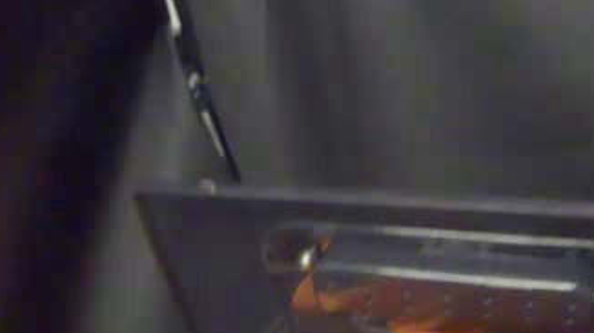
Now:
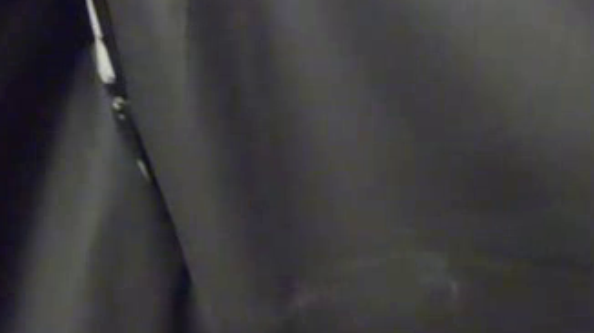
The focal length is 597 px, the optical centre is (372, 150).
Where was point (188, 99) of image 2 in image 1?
[269, 87]
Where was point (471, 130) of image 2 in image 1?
[550, 118]
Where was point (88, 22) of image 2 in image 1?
[164, 10]
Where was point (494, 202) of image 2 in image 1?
[569, 190]
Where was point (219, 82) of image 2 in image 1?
[300, 69]
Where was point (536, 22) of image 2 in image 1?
out of view
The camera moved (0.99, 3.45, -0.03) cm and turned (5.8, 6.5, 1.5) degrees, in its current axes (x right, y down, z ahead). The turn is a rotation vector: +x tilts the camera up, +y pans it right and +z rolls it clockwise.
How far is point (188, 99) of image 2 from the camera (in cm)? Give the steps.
Match in image 1: (269, 87)
Lens distortion: too large to triangulate
Depth: about 40.8 cm
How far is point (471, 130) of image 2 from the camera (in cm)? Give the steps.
Match in image 1: (550, 118)
Lens distortion: too large to triangulate
Depth: about 48.2 cm
